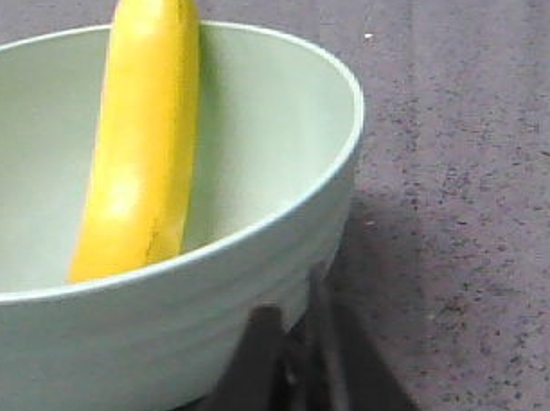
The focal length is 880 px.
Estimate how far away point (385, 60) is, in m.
0.582
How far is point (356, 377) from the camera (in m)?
0.091
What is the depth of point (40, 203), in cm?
40.1
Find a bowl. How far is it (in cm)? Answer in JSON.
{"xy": [60, 338], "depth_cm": 24.5}
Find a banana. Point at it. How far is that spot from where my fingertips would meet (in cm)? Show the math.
Where the fingertips would meet: pixel (308, 370), depth ~ 11.7 cm
Banana: pixel (142, 137), depth ~ 34.6 cm
Ahead = object depth - fingertip depth = 34.6 - 11.7 = 22.9 cm
Right of the fingertips ~ -5.9 cm
Down from the fingertips ~ -2.8 cm
Straight-line distance = sqrt(ahead**2 + right**2 + down**2) = sqrt(22.9**2 + (-5.9)**2 + (-2.8)**2) = 23.8 cm
